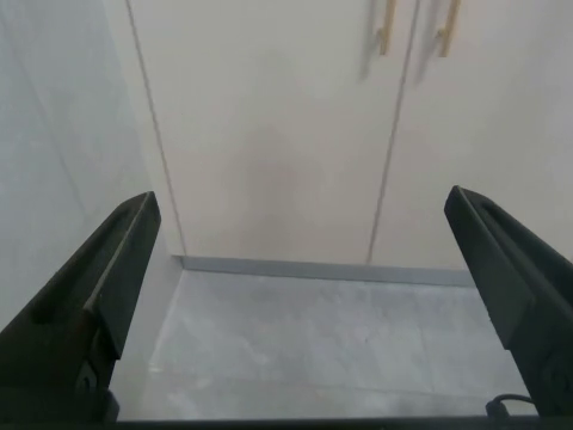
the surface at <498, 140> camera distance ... 629 millimetres
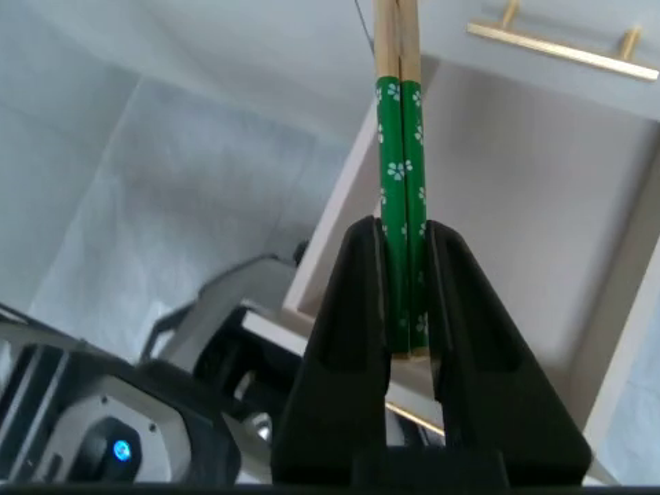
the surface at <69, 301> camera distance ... 1326 millimetres
